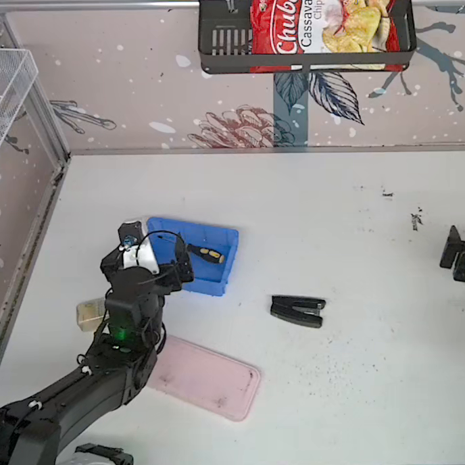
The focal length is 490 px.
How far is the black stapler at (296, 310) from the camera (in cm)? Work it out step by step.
True size ~ 9.8 cm
Edges: (271, 306), (322, 315)
Apparent size = sqrt((322 - 271)**2 + (315 - 306)**2) = 52 px
Distance = focal length * true size / apparent size = 490 * 9.8 / 52 = 92.3 cm
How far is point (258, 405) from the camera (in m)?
0.845
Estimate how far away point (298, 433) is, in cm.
83.0
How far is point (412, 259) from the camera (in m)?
1.046
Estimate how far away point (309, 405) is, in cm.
84.7
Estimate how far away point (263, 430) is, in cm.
84.9
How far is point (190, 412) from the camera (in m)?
0.836
